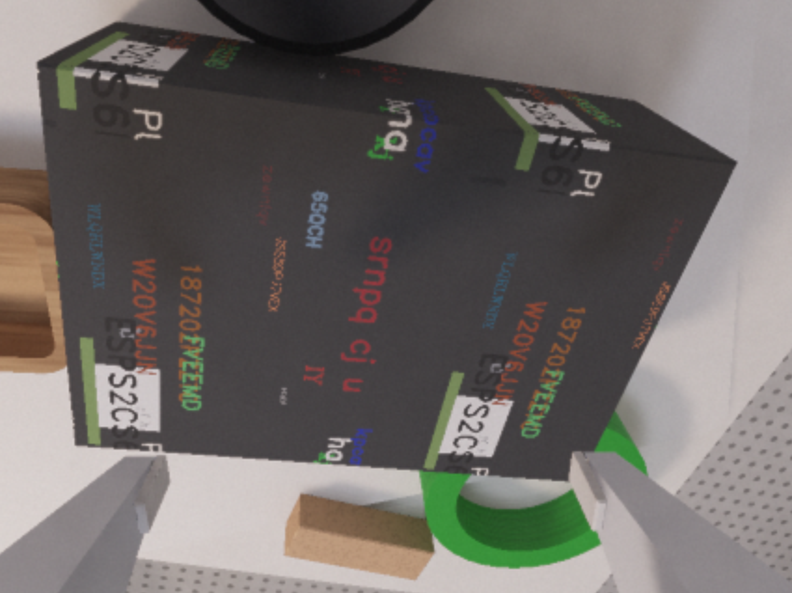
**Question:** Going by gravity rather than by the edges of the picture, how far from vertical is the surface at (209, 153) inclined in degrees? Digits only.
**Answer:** 90

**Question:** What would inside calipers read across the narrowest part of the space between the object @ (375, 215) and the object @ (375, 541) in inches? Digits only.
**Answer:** 3.6

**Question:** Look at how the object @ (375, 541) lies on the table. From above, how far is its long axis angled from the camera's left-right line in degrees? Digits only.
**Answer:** 23

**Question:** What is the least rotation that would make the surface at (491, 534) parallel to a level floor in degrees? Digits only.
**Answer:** 90

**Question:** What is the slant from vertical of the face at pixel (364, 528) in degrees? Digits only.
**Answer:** 1

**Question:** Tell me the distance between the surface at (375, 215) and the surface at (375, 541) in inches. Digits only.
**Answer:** 8.1

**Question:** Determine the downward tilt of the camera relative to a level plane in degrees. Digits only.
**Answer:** 55

